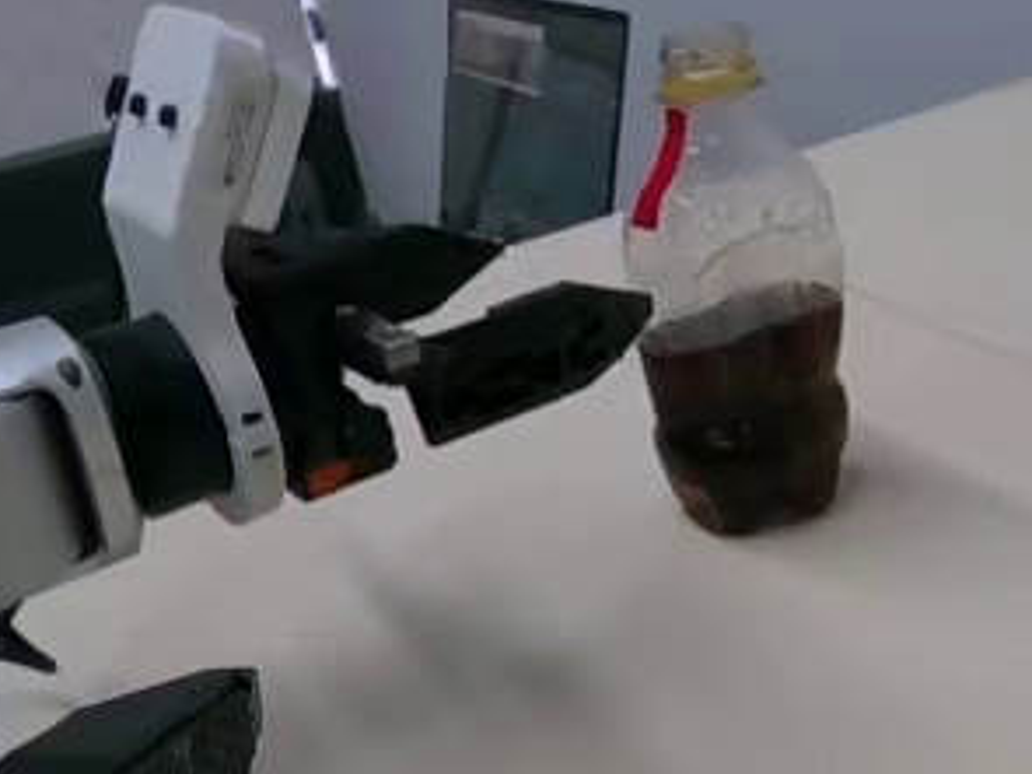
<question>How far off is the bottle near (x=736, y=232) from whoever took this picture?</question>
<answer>Approximately 385 mm.</answer>
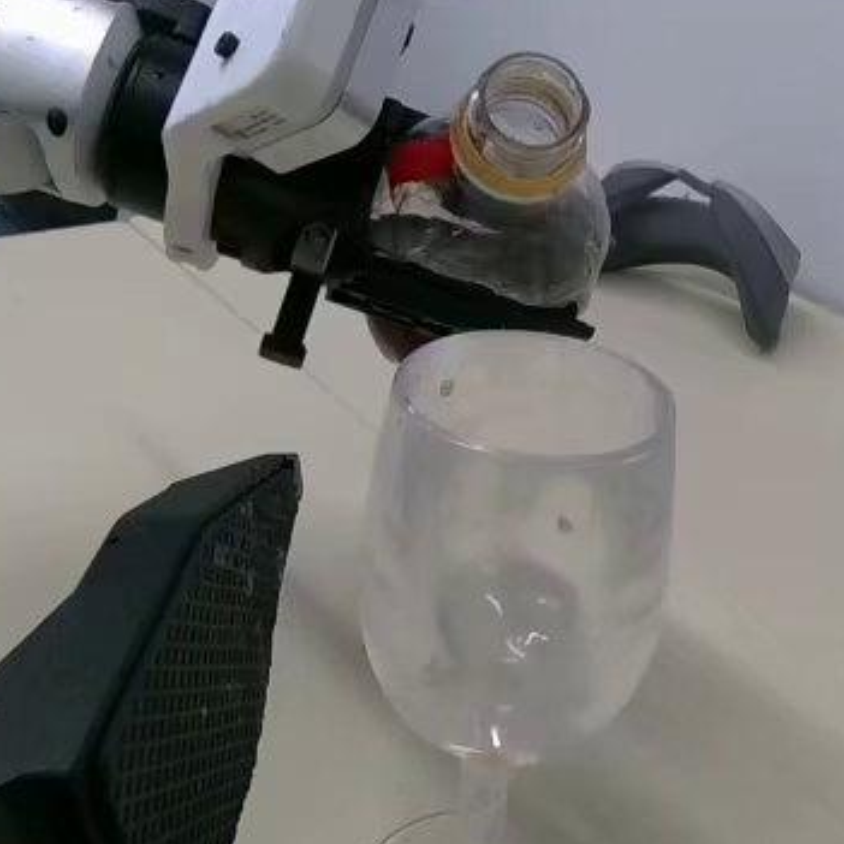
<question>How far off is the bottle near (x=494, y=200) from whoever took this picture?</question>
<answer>Approximately 234 mm.</answer>
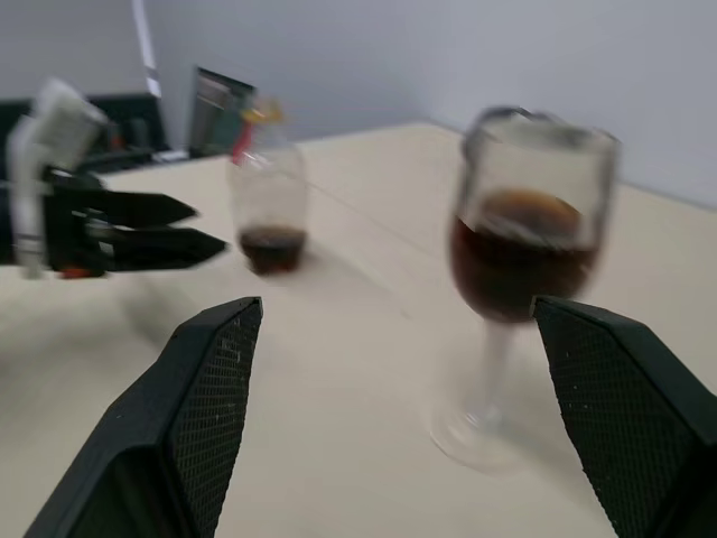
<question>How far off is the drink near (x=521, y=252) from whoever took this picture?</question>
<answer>Approximately 175 mm.</answer>
